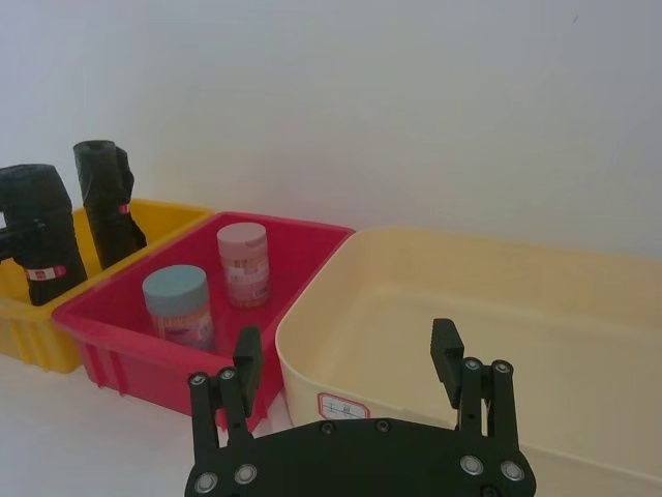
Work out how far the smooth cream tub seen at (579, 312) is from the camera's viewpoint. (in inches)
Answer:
15.7
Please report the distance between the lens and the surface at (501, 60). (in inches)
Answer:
15.2
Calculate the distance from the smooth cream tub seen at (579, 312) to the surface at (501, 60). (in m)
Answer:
0.256
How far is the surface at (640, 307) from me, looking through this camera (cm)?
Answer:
37.4
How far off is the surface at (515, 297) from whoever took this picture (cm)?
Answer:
41.7
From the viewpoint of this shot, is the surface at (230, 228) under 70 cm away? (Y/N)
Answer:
Y
